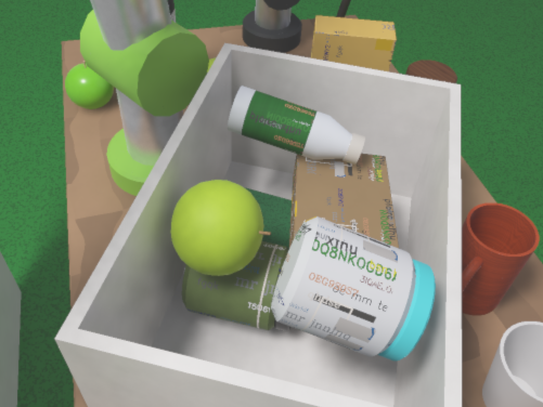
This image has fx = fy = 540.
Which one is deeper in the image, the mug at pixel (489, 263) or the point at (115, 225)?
the point at (115, 225)
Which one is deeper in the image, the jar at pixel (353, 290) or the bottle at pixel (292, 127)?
the bottle
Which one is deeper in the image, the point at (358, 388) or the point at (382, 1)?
the point at (382, 1)
